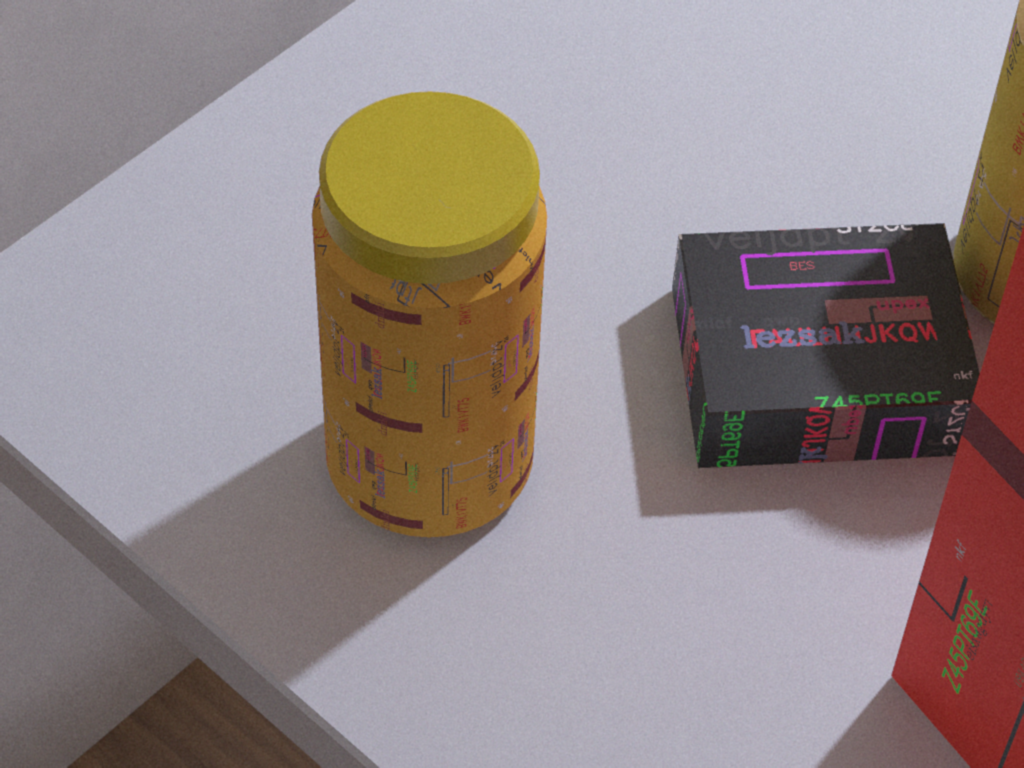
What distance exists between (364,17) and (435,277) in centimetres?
26.2

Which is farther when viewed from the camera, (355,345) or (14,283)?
(14,283)

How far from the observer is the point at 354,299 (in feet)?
2.238

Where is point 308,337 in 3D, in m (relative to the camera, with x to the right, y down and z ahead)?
(-0.067, -0.015, 0.818)

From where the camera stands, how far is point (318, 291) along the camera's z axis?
0.706m

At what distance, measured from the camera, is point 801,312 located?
791 millimetres

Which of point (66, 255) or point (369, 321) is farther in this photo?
point (66, 255)

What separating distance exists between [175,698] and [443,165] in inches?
34.68

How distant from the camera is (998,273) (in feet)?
2.643

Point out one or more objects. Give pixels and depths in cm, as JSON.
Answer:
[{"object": "box", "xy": [823, 344], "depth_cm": 78.4}]

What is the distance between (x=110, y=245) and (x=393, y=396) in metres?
0.172

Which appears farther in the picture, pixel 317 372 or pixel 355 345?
pixel 317 372

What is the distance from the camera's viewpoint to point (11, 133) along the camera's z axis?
3.544 ft

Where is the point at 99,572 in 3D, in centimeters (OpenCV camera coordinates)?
(-22.6, 10.3, 136.6)

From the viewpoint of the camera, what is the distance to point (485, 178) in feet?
2.217

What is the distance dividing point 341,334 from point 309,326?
4.75 inches

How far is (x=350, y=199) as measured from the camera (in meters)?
0.670

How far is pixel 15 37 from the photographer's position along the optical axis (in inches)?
41.12
